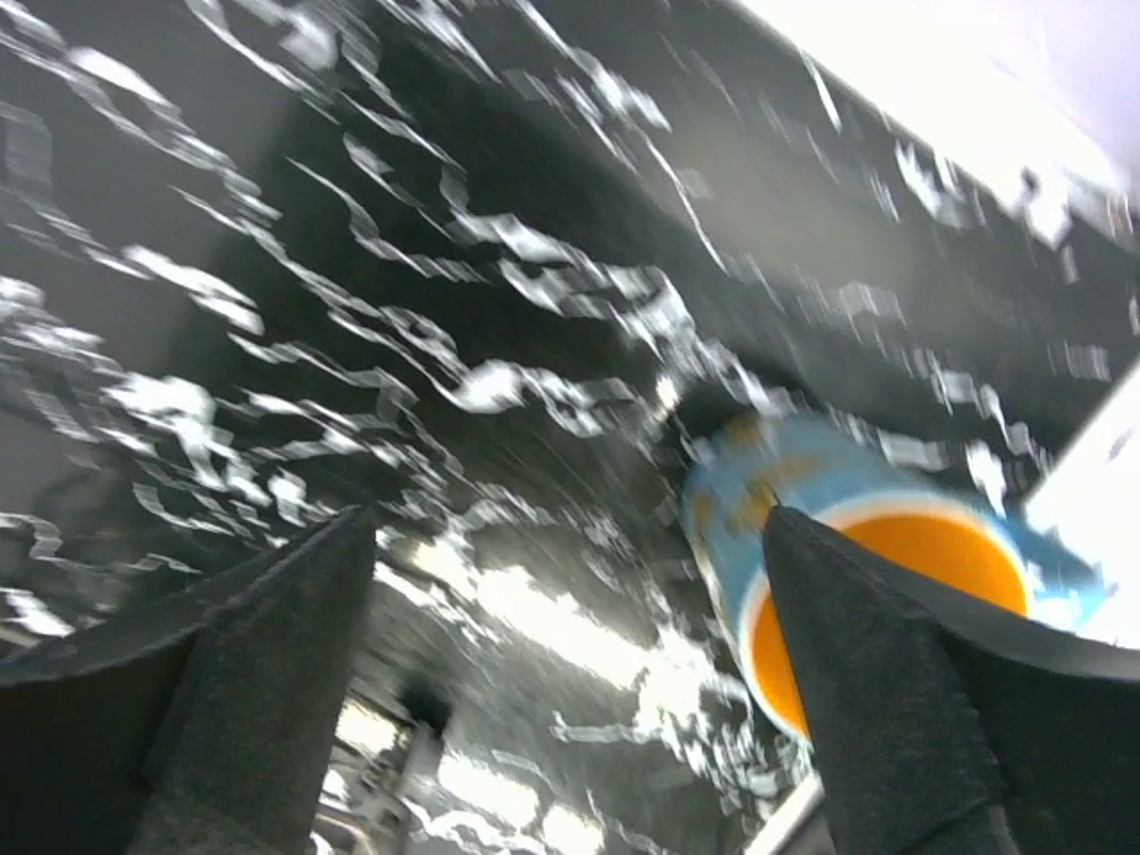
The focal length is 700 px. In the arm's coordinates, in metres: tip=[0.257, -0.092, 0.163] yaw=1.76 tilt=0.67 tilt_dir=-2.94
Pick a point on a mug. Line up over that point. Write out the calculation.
Mug: pixel (793, 462)
Going straight down, the gripper lands at: (578, 408)
Error right in the image ≈ 0.074 m
Error up in the image ≈ -0.009 m
Image right, in the arm's axes = (cos(yaw), sin(yaw)) = (cos(1.76), sin(1.76)) = (-0.188, 0.982)
Image up, in the arm's axes = (-sin(yaw), cos(yaw)) = (-0.982, -0.188)
Move = error right × image right + error up × image up = 0.074 × (-0.188, 0.982) + (-0.009) × (-0.982, -0.188) = (-0.005, 0.074) m
Target = tip + move = (0.257, -0.092) + (-0.005, 0.074) = (0.252, -0.018) m
Length of the move = √((-0.005)² + 0.074²) = 0.074 m
Lined up before the move (within 0.02 m)? 0.074 ≥ 0.02, so no
